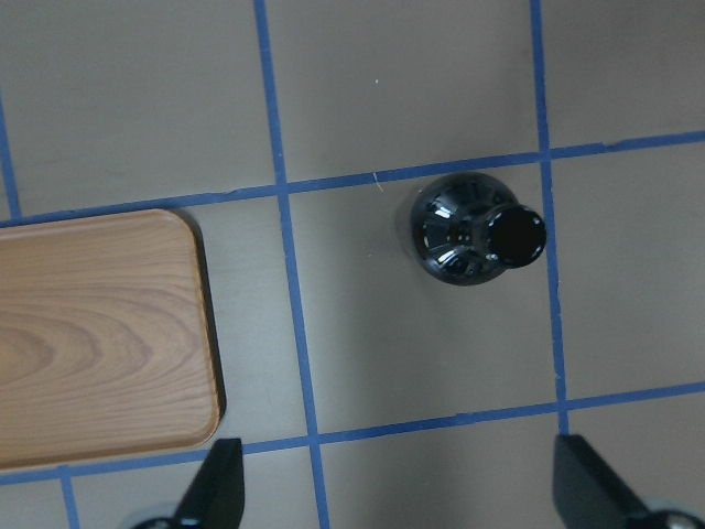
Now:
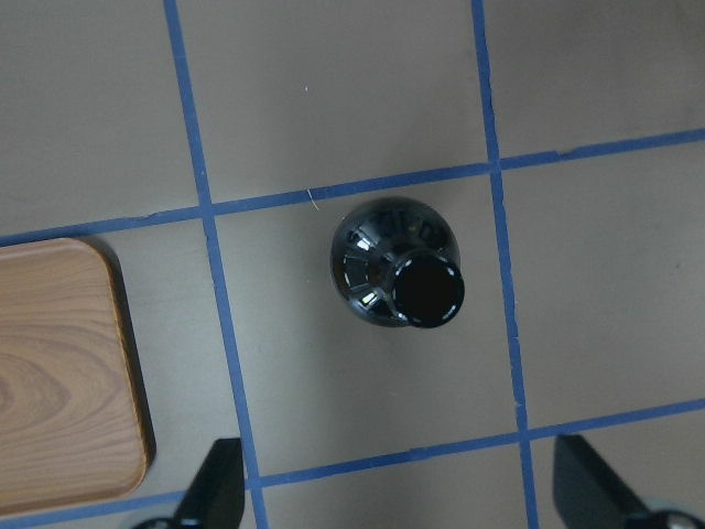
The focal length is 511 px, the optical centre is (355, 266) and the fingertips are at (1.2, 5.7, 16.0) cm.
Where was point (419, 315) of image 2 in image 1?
[510, 255]
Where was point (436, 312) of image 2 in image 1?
[526, 252]
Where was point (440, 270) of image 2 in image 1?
[527, 219]
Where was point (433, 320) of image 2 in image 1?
[524, 258]
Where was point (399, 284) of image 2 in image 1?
[493, 233]
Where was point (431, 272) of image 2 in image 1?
[519, 221]
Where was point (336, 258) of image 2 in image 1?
[416, 225]
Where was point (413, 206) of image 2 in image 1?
[484, 179]
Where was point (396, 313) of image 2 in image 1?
[488, 255]
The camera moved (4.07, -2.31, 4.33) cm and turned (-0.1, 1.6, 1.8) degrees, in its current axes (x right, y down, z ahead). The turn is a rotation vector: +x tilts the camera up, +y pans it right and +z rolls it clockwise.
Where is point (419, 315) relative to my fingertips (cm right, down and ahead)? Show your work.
Match in image 1: (510, 255)
Lens distortion: small
Corrected for the turn = (510, 255) rotated by (0.1, -1.6, -1.8) degrees = (494, 250)
Parallax in x = 494 - 419 = 75 px
Pixels from centre = 494 - 355 = 139 px
Depth = (focal length * move right - pixels from centre * move ahead) / parallax = (511 * 4.07 - 139 * 4.33) / 75 = (2079.77 - 601.87) / 75 = 1477.9 / 75 = 19.7 cm
Right of the camera = (x - centre x) * depth / focal length = (419 - 355) * 19.7 / 511 = 2.5 cm
Down from the camera = (y - centre y) * depth / focal length = (315 - 266) * 19.7 / 511 = 1.9 cm
Offset = (right, down, depth) - fingertips = (2.5, 1.9, 19.7) - (1.2, 5.7, 16.0) = (1.3, -3.8, 3.7) cm
If I closed now, would that point be between the fingertips? no
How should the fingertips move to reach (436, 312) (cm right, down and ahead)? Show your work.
Match in image 1: (526, 252)
Lens distortion: small
Corrected for the turn = (526, 252) rotated by (0.1, -1.6, -1.8) degrees = (510, 246)
Parallax in x = 510 - 436 = 74 px
Pixels from centre = 510 - 355 = 155 px
Depth = (focal length * move right - pixels from centre * move ahead) / parallax = (511 * 4.07 - 155 * 4.33) / 74 = (2079.77 - 671.15) / 74 = 1408.62 / 74 = 19.0 cm
Right of the camera = (x - centre x) * depth / focal length = (436 - 355) * 19.0 / 511 = 3.0 cm
Down from the camera = (y - centre y) * depth / focal length = (312 - 266) * 19.0 / 511 = 1.7 cm
Offset = (right, down, depth) - fingertips = (3.0, 1.7, 19.0) - (1.2, 5.7, 16.0) = (1.8, -4.0, 3.0) cm
If I closed now, would that point be between the fingertips? no
